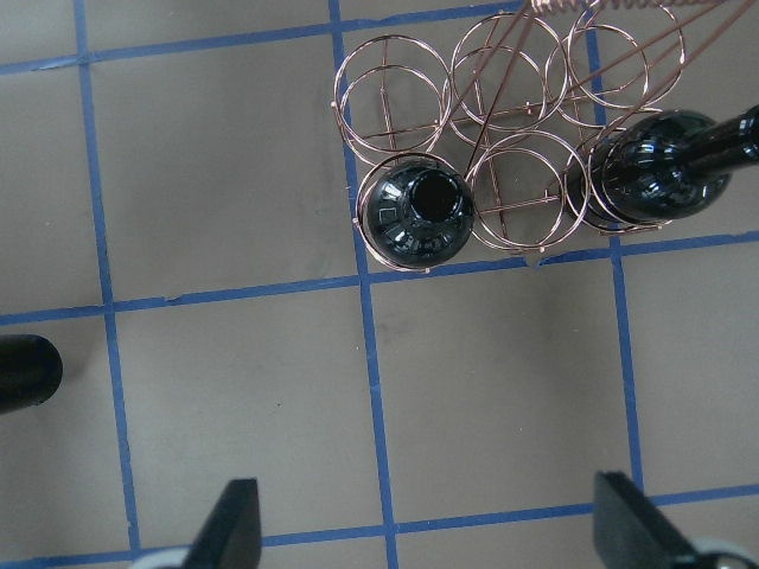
Measured against the claw, the glossy black wine bottle seen at (665,168) lies right.
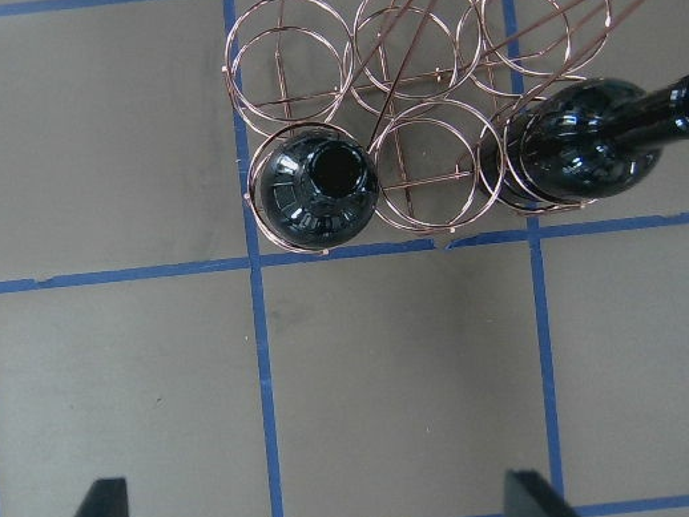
Measured against the claw, the glossy black wine bottle seen at (318,186) lies right.
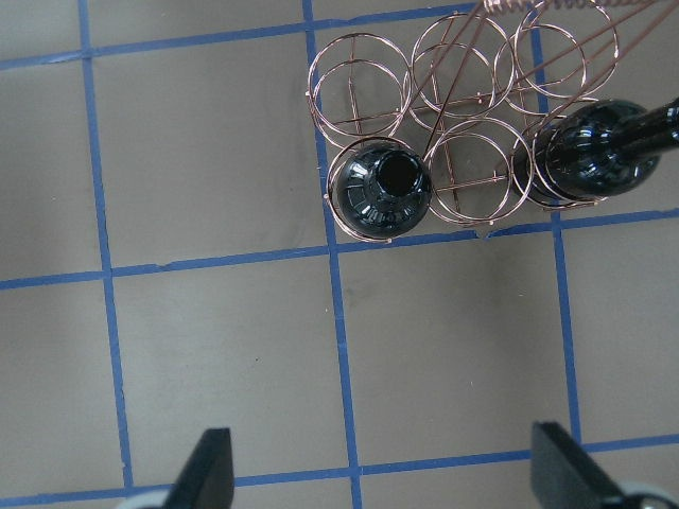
Measured against the claw, the glossy black wine bottle seen at (383,188) lies right.
